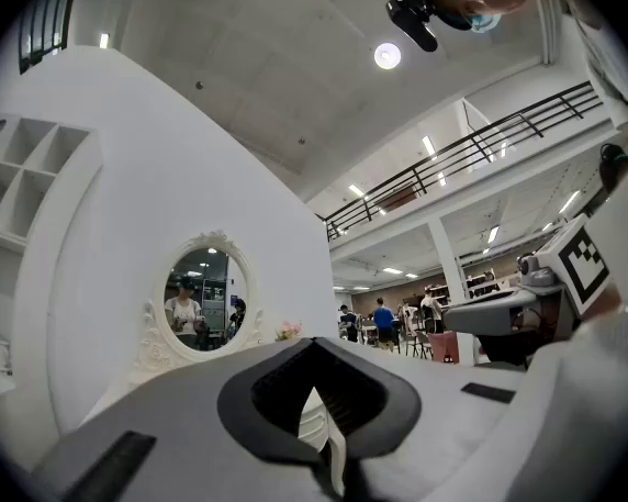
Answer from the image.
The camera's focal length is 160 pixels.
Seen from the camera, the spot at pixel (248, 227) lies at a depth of 1.1 m.
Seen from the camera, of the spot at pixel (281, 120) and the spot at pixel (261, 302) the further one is the spot at pixel (281, 120).
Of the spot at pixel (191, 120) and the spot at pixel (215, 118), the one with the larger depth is the spot at pixel (215, 118).
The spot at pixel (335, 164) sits 4.6 m from the camera.
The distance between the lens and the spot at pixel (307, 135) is 4.2 m.
